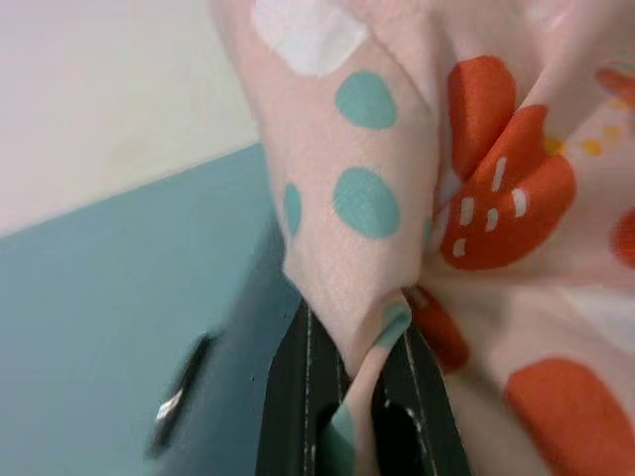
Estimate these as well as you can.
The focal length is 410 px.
- blanket pixel: (446,199)
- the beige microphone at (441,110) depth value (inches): not found
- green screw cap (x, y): no green screw cap visible
